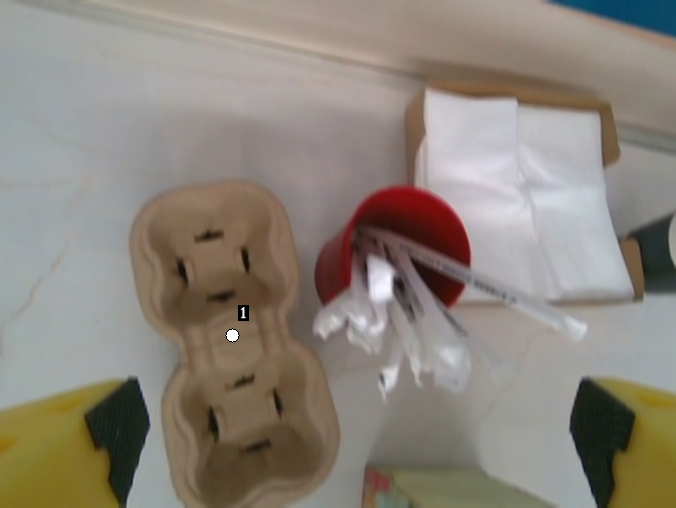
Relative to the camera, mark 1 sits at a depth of 30.4 cm.
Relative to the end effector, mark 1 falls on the left.
